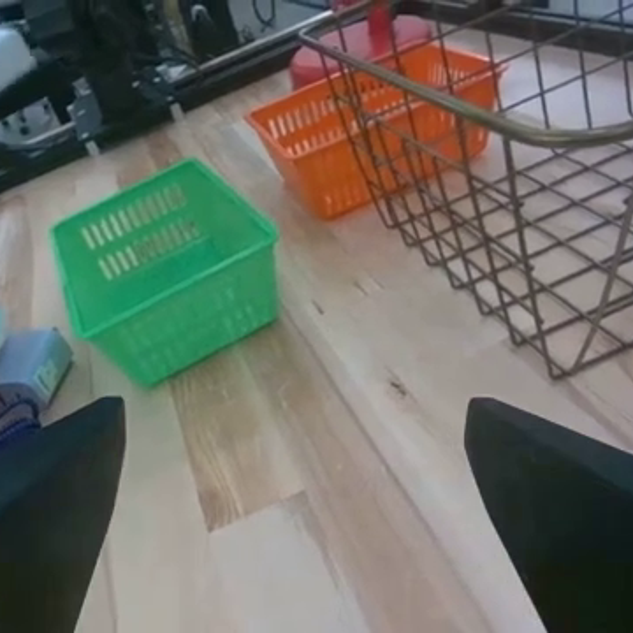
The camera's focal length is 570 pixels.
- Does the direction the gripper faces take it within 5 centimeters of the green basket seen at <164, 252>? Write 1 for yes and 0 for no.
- 0
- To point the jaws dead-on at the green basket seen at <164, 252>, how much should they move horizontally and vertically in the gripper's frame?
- left 6.8 centimeters, then down 4.3 centimeters
